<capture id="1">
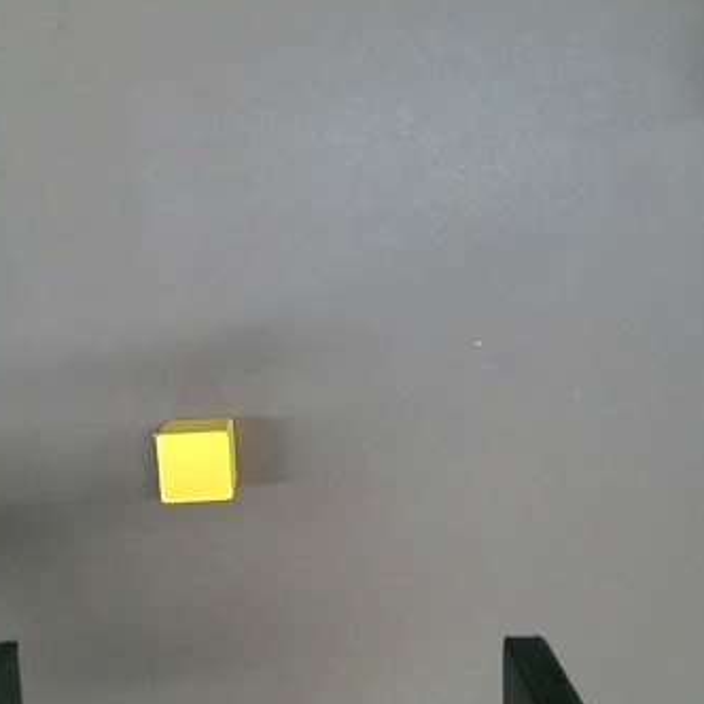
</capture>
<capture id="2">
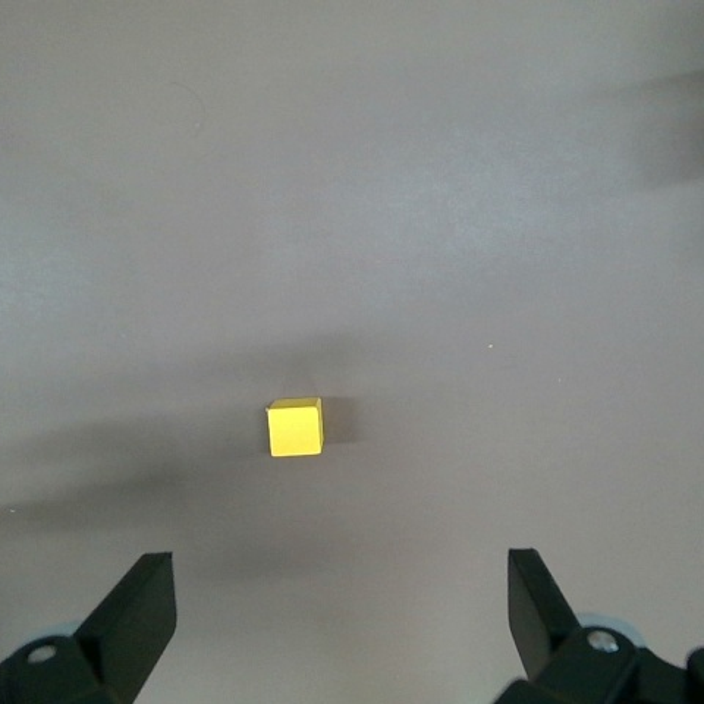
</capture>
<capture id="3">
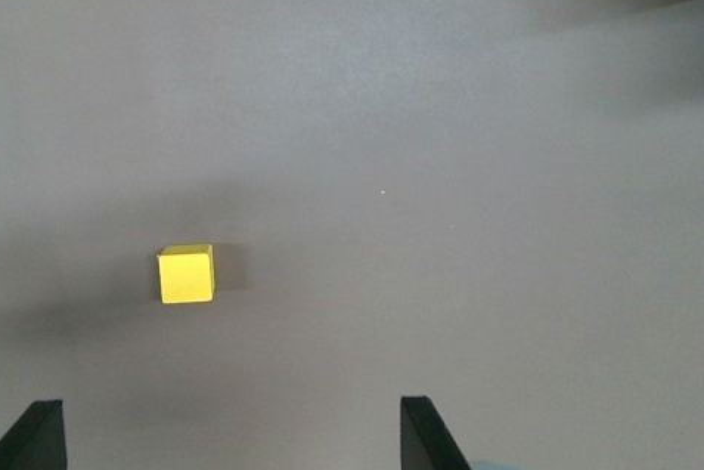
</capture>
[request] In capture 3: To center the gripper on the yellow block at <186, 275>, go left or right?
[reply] Left
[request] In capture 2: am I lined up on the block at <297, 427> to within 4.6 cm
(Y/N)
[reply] N
